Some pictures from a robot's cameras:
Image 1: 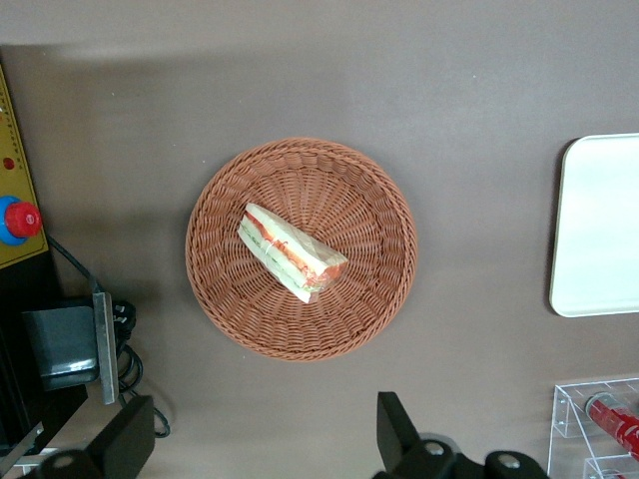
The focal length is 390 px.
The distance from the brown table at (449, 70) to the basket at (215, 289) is 42 cm.
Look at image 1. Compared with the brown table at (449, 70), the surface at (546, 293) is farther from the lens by 8 cm.
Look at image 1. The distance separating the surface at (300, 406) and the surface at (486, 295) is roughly 33 cm.
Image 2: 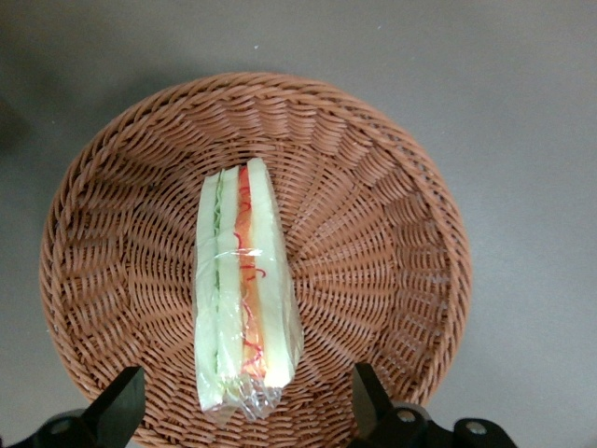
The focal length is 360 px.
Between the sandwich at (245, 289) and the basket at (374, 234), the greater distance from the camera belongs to the basket.
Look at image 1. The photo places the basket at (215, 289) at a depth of 51 cm.
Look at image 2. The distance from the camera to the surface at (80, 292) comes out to 26 cm.
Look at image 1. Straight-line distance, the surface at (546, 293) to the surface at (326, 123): 41 cm.
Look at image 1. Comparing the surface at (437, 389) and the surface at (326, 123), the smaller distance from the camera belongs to the surface at (326, 123).
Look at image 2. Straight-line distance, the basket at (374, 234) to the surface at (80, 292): 22 cm.
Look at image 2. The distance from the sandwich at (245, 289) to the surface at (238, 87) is 12 cm.
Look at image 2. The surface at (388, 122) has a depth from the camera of 22 cm.
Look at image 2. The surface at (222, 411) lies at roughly 18 cm from the camera.
